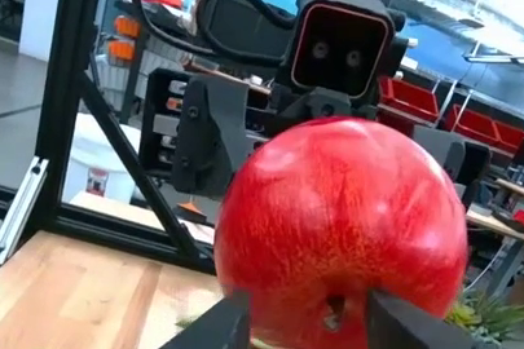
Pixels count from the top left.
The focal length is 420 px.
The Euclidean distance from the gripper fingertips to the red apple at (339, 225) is 0.022 m.
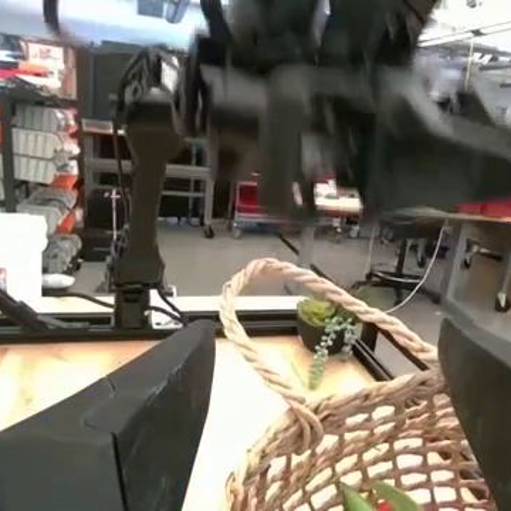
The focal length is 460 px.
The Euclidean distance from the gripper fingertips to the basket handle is 0.224 m.
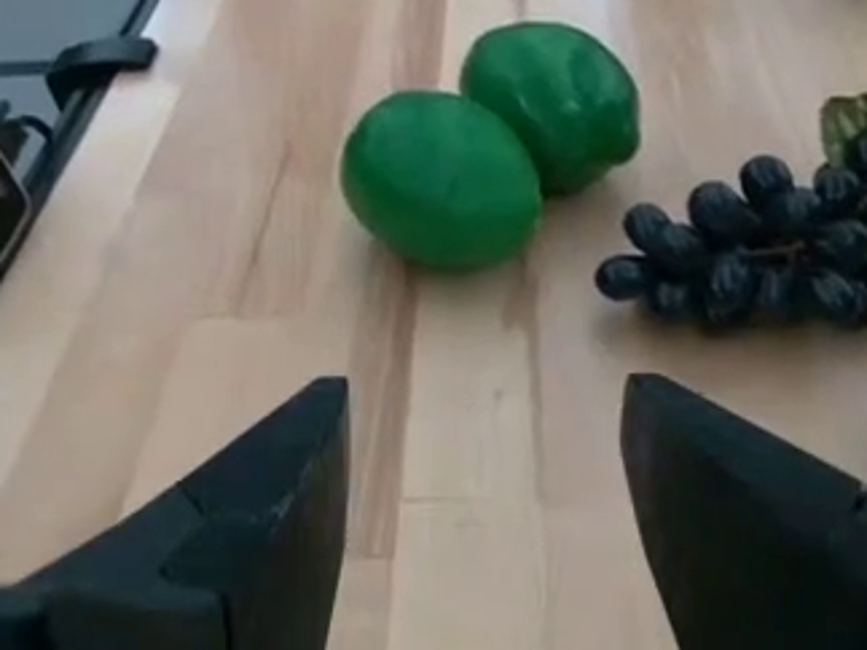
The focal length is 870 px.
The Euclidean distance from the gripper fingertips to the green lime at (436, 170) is 0.216 m.
